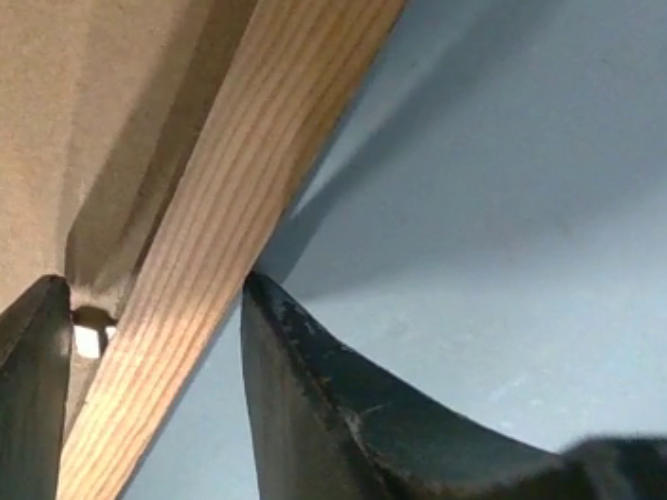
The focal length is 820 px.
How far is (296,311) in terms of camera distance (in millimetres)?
123

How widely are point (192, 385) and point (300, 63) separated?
0.312 feet

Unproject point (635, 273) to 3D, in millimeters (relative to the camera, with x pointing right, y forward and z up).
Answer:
(44, 133, -3)

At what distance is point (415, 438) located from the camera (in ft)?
0.260

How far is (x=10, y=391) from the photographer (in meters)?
0.087

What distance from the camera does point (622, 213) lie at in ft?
0.416

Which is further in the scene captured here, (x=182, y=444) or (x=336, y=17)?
(x=182, y=444)

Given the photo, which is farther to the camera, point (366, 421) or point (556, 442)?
point (556, 442)

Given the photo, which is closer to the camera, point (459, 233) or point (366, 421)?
point (366, 421)

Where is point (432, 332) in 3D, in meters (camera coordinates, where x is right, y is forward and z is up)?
(0.016, 0.149, -0.014)

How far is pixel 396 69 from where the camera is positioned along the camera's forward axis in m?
0.118

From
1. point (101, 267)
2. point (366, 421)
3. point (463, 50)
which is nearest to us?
point (366, 421)

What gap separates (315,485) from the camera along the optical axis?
0.079 metres

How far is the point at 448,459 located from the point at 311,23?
5.4cm

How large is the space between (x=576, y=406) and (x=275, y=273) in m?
0.056

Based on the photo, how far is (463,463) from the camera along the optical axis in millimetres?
73

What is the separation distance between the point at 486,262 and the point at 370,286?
20 millimetres

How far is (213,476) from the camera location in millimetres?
196

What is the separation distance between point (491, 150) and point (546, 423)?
58mm

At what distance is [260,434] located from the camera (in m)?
0.117

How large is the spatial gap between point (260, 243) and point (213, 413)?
70 mm

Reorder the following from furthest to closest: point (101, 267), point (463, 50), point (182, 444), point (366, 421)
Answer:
point (182, 444)
point (101, 267)
point (463, 50)
point (366, 421)

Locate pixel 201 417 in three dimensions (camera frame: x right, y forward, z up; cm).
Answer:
(-3.0, 18.3, -3.8)
